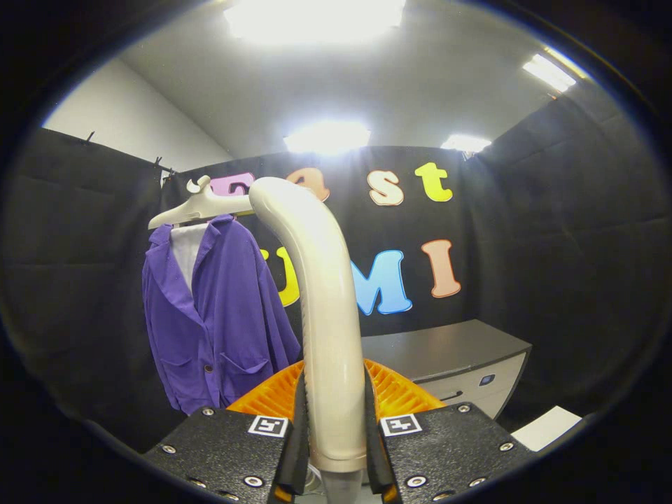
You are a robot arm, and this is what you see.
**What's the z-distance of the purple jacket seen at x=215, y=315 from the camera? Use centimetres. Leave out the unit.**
41.4

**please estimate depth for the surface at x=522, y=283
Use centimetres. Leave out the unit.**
77.4

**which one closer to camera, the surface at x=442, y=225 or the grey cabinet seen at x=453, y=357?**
grey cabinet seen at x=453, y=357

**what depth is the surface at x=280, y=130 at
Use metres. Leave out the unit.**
2.463

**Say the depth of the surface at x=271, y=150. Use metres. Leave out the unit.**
2.883

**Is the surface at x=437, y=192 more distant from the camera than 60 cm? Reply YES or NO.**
YES

